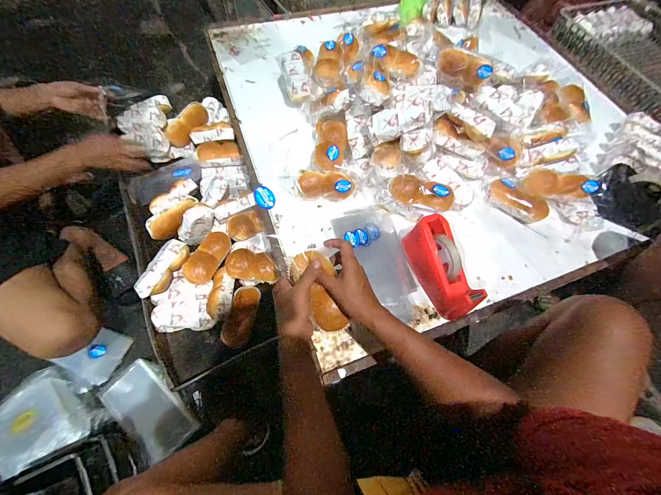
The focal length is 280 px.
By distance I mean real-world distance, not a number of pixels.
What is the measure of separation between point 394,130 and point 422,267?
1.019ft

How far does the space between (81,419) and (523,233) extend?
46.82 inches

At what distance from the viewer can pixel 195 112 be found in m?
0.872

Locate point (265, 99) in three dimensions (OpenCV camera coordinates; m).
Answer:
(-0.201, -0.456, 0.872)

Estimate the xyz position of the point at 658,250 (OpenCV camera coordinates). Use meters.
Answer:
(0.775, 0.007, 0.670)

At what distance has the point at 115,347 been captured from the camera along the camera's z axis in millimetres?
812

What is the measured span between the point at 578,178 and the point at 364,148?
20.33 inches

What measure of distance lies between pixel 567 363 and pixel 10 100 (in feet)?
4.240

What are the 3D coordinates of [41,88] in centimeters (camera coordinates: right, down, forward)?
(-69.3, -38.3, 68.1)

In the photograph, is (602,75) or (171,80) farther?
(171,80)

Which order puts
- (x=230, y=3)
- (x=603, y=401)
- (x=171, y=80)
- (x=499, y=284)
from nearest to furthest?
(x=603, y=401) < (x=499, y=284) < (x=230, y=3) < (x=171, y=80)

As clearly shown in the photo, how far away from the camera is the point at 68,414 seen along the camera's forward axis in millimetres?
730

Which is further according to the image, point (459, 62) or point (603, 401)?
point (459, 62)

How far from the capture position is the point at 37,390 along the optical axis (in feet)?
2.423

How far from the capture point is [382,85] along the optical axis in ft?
2.129

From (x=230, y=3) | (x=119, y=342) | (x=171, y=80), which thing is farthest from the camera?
(x=171, y=80)

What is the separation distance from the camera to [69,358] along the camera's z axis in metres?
0.780

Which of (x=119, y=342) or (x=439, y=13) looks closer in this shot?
(x=119, y=342)

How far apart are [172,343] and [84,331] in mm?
177

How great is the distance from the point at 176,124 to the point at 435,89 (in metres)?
0.726

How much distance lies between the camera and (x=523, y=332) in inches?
19.66

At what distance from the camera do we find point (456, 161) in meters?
0.737

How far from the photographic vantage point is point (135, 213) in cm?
78.7
